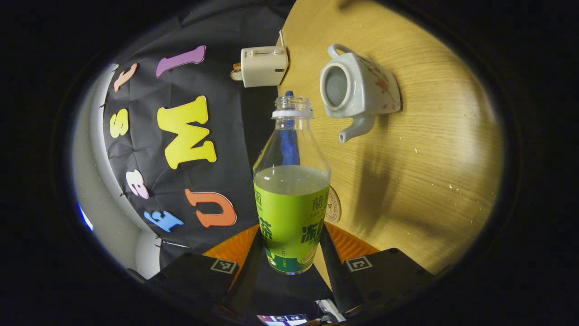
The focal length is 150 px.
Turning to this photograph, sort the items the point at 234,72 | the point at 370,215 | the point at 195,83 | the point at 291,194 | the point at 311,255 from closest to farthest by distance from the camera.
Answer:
the point at 291,194 → the point at 311,255 → the point at 370,215 → the point at 234,72 → the point at 195,83

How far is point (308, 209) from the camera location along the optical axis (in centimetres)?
8.8

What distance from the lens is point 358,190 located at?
175mm

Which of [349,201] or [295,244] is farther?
[349,201]

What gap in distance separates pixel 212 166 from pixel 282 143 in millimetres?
594

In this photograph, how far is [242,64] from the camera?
272 millimetres

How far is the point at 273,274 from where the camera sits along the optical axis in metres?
0.637

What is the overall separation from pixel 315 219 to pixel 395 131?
0.112 metres

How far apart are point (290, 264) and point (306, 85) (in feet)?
1.161

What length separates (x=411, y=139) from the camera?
86mm

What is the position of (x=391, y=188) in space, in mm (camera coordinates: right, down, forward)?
(102, 25, 116)

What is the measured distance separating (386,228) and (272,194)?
0.448 feet

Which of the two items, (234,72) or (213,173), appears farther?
(213,173)

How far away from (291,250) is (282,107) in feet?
0.404

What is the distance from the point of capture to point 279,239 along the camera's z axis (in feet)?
0.317

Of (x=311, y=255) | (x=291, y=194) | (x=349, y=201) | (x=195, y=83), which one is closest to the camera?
(x=291, y=194)

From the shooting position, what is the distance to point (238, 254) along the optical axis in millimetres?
81

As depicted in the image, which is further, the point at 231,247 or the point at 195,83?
the point at 195,83

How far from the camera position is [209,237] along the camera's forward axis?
71.9cm

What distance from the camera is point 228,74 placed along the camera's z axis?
1.515ft

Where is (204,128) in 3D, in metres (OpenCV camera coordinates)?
(-0.353, -0.177, 0.511)

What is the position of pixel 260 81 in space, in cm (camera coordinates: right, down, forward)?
(-9.6, -32.2, 40.3)

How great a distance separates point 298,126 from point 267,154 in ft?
0.096
